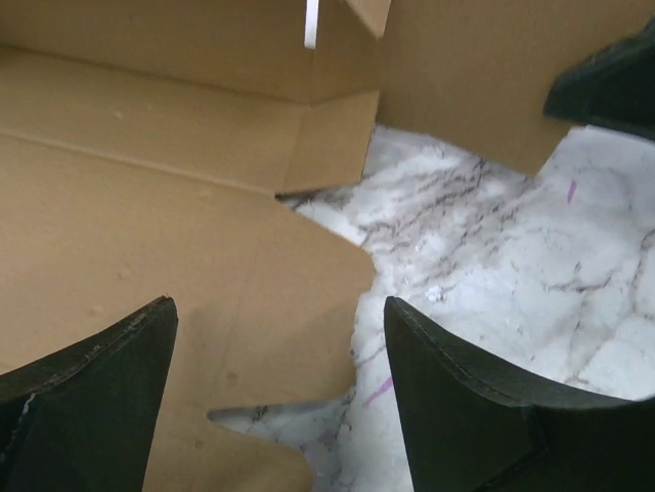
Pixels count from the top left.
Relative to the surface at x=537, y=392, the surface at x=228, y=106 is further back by 0.136 metres.
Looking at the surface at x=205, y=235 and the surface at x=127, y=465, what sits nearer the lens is the surface at x=127, y=465.
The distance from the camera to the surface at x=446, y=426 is 0.090 metres.
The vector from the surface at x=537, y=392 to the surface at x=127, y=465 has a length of 0.093 metres.
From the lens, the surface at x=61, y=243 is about 0.183 metres away.
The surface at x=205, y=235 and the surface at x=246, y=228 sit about 0.018 metres from each other.
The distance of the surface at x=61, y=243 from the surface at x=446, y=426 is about 0.171 metres.
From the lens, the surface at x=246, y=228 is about 0.191 metres away.
